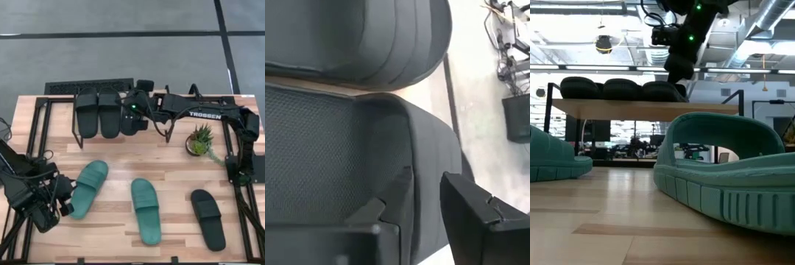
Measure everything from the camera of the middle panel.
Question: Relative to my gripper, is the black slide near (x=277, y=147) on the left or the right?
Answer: left

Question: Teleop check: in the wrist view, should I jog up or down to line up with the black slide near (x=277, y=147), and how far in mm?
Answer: up by 14mm

